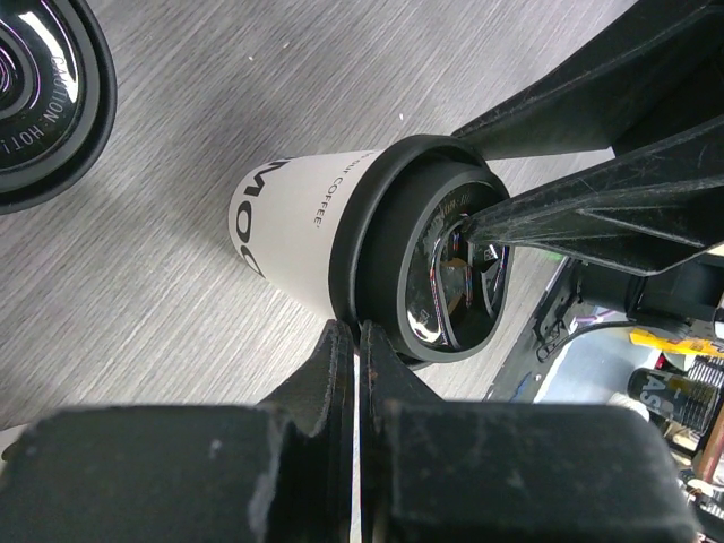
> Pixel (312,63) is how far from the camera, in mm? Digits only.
235
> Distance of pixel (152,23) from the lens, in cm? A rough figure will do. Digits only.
18
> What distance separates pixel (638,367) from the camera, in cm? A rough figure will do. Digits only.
83
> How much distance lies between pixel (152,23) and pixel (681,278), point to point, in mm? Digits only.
481
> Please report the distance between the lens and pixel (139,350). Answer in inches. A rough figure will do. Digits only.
8
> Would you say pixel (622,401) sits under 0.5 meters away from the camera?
No.
